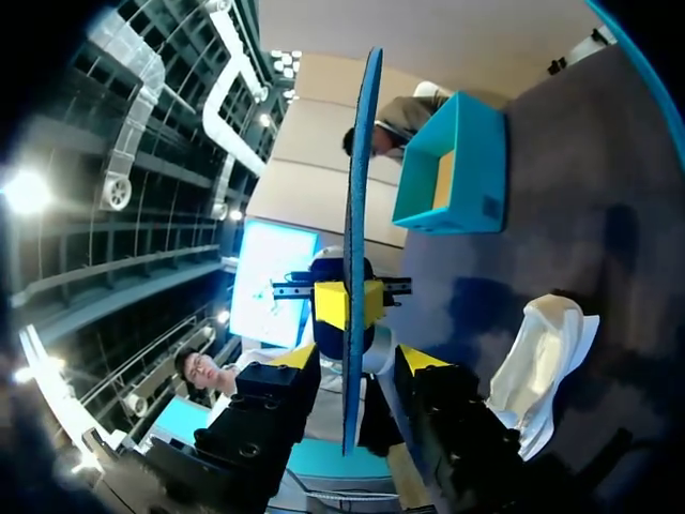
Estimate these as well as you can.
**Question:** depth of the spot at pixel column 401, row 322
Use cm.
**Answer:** 82.9 cm

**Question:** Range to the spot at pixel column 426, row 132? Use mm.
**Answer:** 575 mm

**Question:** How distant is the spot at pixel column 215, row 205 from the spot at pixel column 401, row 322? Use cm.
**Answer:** 575.9 cm

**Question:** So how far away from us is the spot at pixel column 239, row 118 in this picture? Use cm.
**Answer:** 448.6 cm

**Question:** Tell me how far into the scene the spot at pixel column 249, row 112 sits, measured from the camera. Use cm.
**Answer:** 474.7 cm

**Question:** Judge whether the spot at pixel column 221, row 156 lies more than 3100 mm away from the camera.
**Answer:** Yes

